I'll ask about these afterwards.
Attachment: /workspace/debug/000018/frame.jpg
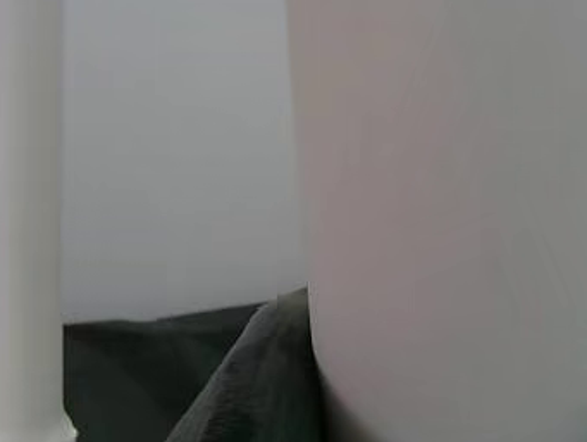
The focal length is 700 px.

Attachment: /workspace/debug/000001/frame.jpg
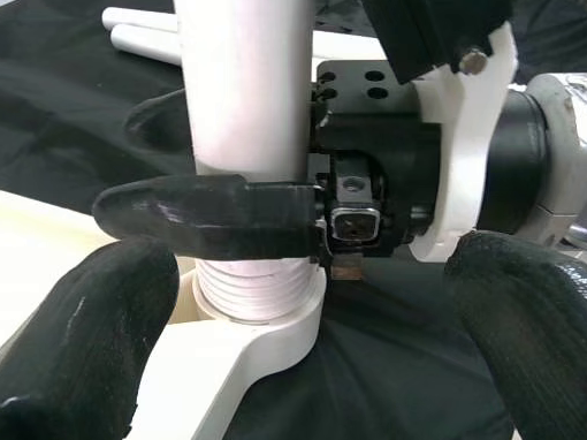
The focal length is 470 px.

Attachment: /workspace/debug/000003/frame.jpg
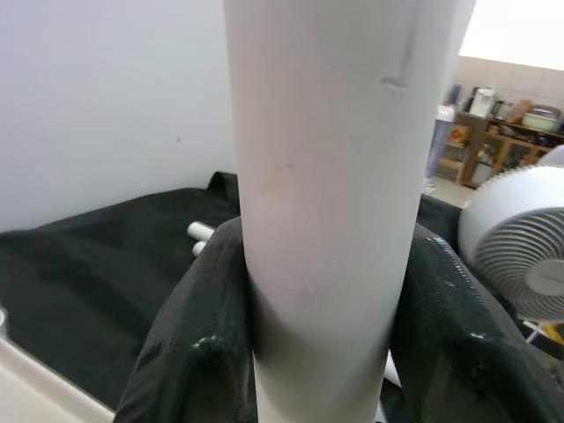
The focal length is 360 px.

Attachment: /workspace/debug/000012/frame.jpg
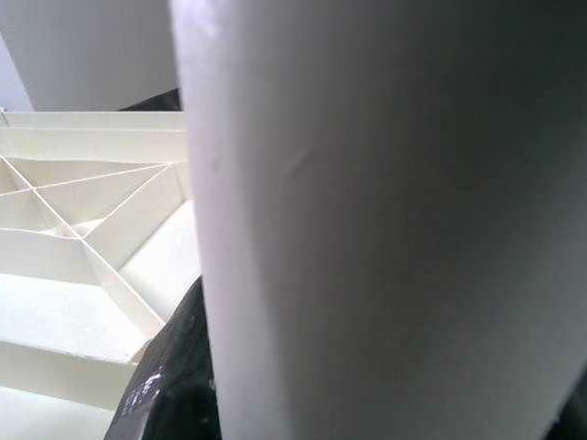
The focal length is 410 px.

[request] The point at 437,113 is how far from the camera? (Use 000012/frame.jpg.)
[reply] 4.2 cm
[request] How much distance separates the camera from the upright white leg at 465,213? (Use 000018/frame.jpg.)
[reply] 5.9 cm
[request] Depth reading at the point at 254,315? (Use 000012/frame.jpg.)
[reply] 5.6 cm
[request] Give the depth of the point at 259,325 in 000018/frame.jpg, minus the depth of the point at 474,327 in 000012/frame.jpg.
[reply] 2.7 cm
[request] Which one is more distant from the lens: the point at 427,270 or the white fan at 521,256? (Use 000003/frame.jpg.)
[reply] the white fan at 521,256
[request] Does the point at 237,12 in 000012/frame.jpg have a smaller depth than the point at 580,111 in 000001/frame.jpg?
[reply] yes
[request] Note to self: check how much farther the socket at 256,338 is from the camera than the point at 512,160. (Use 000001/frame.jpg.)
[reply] 6.8 cm
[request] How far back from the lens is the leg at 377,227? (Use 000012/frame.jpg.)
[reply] 4.7 cm
